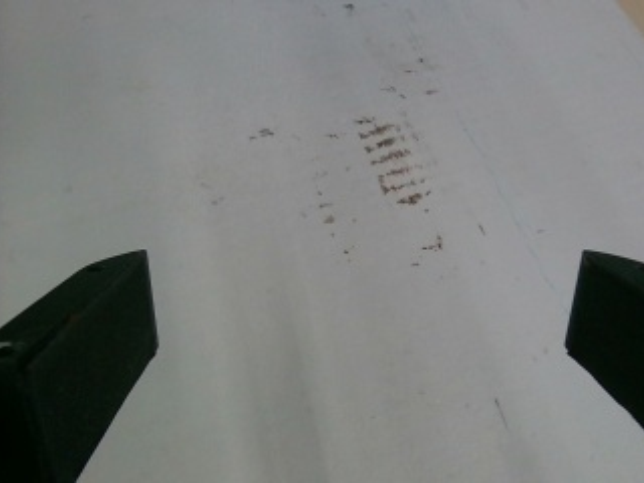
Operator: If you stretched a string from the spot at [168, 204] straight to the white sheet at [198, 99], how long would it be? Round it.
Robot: ~8 cm.
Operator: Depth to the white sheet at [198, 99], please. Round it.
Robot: ~29 cm.
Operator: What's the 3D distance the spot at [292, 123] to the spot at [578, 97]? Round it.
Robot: ~22 cm.
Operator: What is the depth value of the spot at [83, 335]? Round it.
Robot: ~7 cm.
